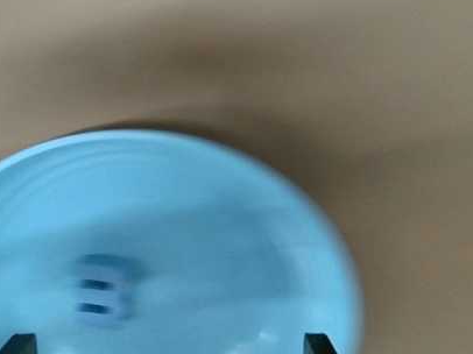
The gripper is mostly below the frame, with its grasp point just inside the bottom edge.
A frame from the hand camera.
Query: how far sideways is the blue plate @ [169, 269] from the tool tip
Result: 0.004 metres to the left
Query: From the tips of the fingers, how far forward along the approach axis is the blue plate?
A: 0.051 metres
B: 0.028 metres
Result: A
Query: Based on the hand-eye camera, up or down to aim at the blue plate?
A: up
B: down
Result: A
